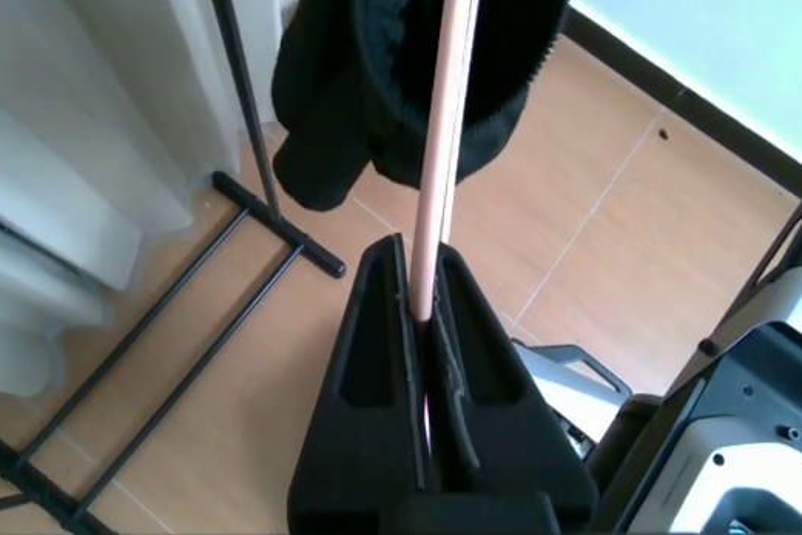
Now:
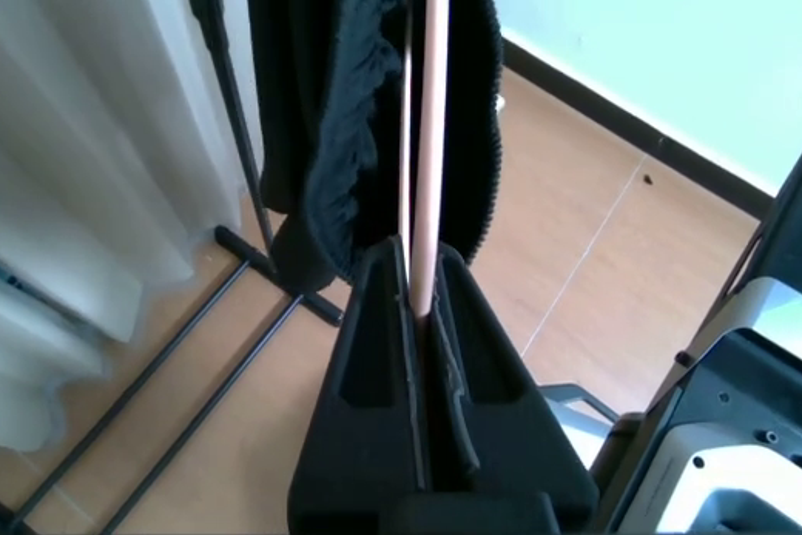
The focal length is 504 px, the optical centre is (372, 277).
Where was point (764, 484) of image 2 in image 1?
[782, 484]
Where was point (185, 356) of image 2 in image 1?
[184, 305]
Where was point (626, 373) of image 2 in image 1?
[626, 333]
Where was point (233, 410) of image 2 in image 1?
[233, 360]
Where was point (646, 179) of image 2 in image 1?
[662, 134]
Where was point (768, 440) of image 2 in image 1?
[790, 436]
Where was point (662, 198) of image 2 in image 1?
[677, 154]
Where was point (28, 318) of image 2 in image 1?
[22, 266]
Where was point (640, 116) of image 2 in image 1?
[662, 66]
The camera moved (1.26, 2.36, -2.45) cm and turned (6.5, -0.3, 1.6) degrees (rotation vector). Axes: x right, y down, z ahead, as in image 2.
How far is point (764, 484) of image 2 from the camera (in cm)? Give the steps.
Match in image 1: (782, 484)
Lens distortion: small
Without the rotation = (782, 484) rotated by (-6.5, 0.3, -1.6) degrees = (816, 543)
Shift in y = 543 - 484 = 59 px
Pixels from centre = 543 - 277 = 266 px
Depth = (focal length * move down - pixels from centre * move ahead) / shift = (504 * 2.36 - 266 * (-2.45)) / 59 = (1189.44 - (-651.7)) / 59 = 1841.14 / 59 = 31.2 cm
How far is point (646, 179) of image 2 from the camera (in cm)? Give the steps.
Match in image 1: (662, 134)
Lens distortion: small
Without the rotation = (662, 134) rotated by (-6.5, 0.3, -1.6) degrees = (655, 186)
Shift in x = 655 - 646 = 9 px, too small to triangulate
Depth by eye ~ 151.9 cm
